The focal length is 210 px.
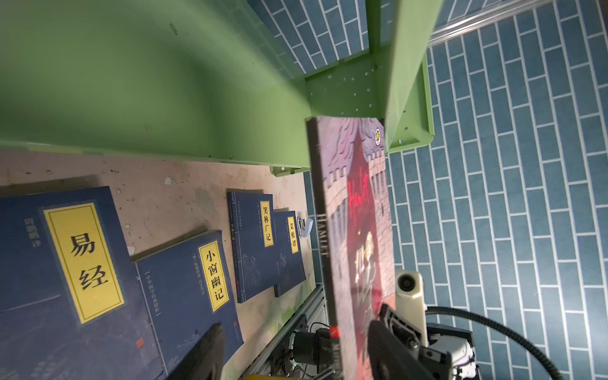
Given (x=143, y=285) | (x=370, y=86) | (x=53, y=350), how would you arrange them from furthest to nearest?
(x=370, y=86) > (x=143, y=285) > (x=53, y=350)

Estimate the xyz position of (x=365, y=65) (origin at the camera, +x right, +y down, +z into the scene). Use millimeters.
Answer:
(144, -274, 440)

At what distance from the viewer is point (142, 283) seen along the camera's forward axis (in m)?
0.228

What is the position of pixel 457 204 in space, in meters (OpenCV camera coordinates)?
(0.497, -0.009, 0.653)

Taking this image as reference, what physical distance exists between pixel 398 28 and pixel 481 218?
773 mm

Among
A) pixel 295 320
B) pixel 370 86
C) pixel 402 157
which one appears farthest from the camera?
pixel 402 157

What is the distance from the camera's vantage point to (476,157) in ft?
2.079

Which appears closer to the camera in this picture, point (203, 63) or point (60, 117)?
point (60, 117)

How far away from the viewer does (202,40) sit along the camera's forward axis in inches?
7.36

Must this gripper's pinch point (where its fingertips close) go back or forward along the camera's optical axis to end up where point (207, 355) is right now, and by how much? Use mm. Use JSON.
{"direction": "back", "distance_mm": 20}

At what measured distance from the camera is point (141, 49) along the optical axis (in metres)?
0.136

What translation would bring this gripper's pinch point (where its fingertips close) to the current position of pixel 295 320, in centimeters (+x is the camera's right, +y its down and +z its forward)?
(0.0, 23.2, 48.1)

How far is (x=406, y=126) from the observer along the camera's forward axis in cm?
42.7

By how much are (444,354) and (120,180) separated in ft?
1.237

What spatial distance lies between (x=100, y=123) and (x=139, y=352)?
0.663ft

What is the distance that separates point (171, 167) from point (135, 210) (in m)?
0.072

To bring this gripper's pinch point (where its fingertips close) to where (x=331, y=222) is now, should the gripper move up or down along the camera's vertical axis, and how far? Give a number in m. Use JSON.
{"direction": "up", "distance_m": 0.044}

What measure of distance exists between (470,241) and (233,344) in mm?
704

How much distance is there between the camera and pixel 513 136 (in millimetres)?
600

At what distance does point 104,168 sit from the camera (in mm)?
217

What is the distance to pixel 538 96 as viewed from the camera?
580 millimetres

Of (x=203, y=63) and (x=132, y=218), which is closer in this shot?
(x=203, y=63)

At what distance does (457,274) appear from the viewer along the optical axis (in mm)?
656

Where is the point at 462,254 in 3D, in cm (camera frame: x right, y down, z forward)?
(50.9, 13.3, 64.9)

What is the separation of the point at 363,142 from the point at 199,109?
135mm

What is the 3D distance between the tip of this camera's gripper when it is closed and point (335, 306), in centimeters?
2.7

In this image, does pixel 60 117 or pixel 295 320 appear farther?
pixel 295 320
